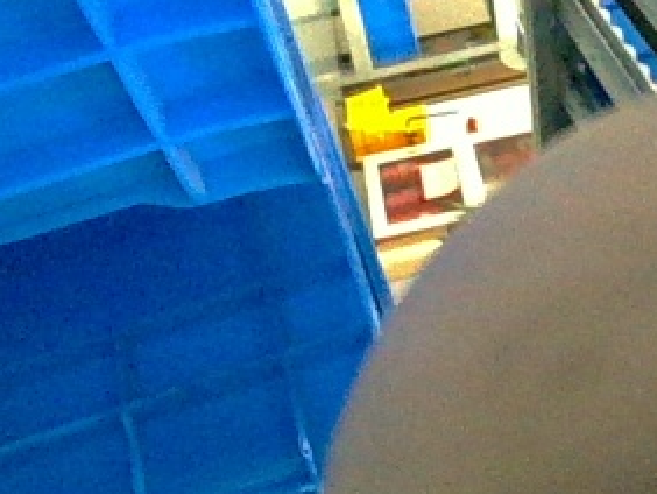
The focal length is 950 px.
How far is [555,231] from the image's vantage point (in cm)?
7.2

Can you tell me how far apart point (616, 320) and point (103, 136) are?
15.8cm

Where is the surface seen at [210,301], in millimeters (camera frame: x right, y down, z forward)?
(-41, 20, 329)

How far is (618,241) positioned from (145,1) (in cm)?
14.0

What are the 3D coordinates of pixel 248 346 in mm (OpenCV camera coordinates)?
(-27, 34, 320)

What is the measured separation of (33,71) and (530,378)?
146 mm

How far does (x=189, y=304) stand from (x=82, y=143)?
0.438ft

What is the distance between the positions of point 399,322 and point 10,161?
0.143m

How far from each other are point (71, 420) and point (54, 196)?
11.9 centimetres

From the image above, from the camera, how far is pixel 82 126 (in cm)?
20.4

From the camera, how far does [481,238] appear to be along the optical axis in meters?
0.080

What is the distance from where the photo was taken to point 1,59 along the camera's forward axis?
18.7cm

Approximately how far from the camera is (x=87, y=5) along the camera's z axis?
0.176m

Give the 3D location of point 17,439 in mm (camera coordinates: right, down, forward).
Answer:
(-102, 64, 312)

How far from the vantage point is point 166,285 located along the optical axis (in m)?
0.335

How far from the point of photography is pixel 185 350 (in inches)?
12.68

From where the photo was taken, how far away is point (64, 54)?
0.185m

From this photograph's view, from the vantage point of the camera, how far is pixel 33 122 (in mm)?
201
